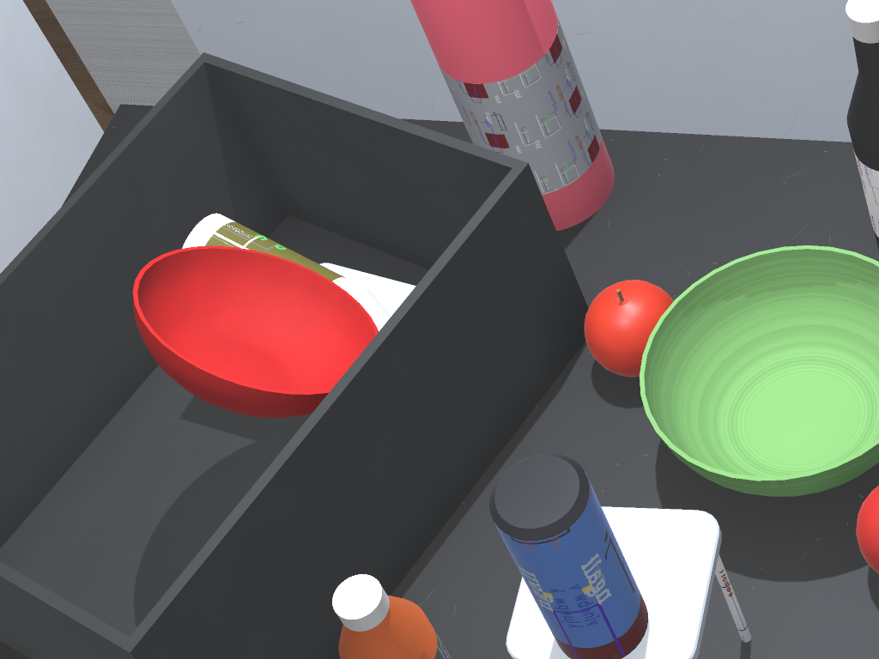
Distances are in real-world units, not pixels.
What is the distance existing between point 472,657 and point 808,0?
579mm

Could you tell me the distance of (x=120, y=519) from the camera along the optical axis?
4.993 feet

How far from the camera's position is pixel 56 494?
5.106 feet

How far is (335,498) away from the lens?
133.2cm

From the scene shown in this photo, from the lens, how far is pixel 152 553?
1493 millimetres

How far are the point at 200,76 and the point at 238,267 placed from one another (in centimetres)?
18.1

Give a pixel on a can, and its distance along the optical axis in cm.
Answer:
(569, 557), 109.9 cm

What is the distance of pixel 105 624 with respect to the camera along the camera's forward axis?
1.25 metres

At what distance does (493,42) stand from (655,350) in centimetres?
23.2

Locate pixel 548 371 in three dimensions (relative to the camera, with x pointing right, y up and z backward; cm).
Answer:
(7.4, -2.9, -147.1)

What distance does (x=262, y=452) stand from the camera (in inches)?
59.83

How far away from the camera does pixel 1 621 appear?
142.5cm

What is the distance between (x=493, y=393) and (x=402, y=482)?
94 mm

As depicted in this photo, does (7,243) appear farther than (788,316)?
Yes

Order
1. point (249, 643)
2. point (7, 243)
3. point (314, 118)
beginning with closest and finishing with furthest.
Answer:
point (249, 643) < point (314, 118) < point (7, 243)

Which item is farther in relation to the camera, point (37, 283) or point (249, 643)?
point (37, 283)

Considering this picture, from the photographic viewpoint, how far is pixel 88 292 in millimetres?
1528

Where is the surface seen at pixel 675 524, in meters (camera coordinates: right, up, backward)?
(0.133, -0.111, -1.223)
